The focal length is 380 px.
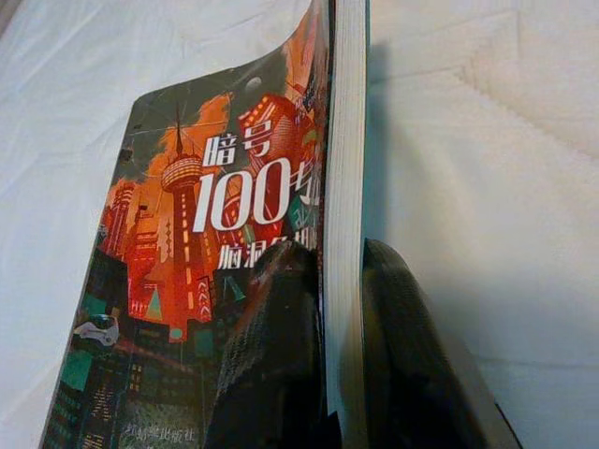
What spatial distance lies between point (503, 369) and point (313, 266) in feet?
0.189

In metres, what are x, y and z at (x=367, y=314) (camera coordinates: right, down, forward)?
(0.014, 0.018, 0.075)

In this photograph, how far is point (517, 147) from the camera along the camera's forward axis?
11.9cm

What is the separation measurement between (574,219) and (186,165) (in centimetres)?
13.8

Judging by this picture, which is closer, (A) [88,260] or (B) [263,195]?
(B) [263,195]

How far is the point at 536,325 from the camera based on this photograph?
0.319ft

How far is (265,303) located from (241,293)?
0.186 ft

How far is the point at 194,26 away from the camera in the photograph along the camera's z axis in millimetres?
243

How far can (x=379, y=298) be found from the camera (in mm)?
72

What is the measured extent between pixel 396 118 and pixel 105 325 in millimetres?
138

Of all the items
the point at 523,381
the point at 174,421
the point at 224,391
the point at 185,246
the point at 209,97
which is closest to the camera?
the point at 224,391

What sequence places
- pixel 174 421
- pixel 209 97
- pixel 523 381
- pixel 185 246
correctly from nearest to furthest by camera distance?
pixel 523 381 < pixel 174 421 < pixel 185 246 < pixel 209 97

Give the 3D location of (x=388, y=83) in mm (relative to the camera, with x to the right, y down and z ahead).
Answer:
(35, -54, 146)

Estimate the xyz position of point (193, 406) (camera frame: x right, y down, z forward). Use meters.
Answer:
(-0.033, 0.057, 0.120)

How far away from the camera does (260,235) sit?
127 mm

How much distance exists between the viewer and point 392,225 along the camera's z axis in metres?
0.121

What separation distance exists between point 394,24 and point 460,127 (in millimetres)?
60

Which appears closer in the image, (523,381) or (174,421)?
(523,381)

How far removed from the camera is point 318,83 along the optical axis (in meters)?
0.115

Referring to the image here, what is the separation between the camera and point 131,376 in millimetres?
136

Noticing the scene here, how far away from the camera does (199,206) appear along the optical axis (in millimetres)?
149

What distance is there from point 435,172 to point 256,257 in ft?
0.213
